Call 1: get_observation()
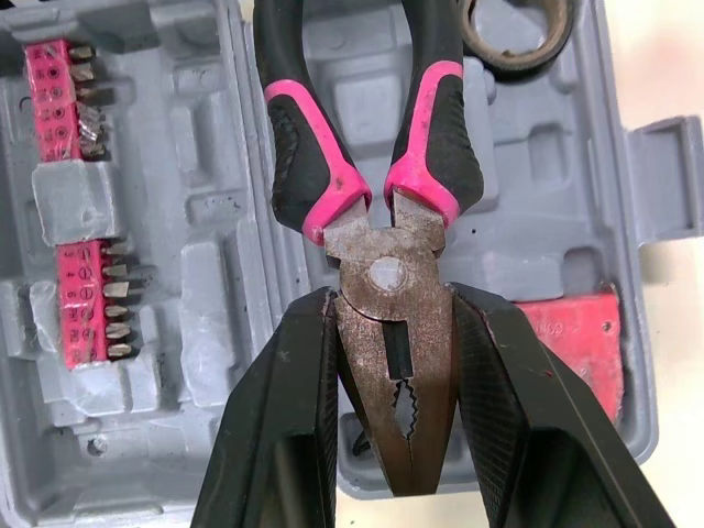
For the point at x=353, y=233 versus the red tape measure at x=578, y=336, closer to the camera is the point at x=353, y=233.
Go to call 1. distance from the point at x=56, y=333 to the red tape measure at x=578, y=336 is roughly 0.19 m
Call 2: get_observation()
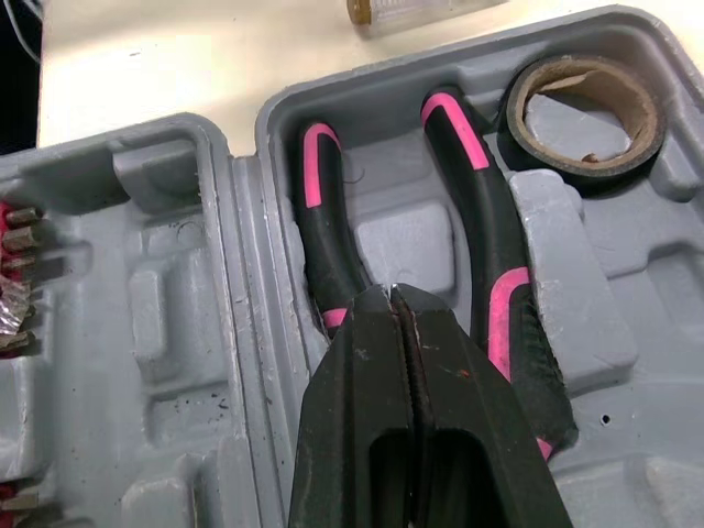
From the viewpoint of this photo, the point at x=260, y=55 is 0.16 m away.
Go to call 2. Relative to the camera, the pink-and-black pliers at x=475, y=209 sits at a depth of 0.11 m.
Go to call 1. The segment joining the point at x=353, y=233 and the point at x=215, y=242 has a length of 0.08 m.
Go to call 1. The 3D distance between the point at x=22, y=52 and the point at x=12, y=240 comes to 0.07 m.
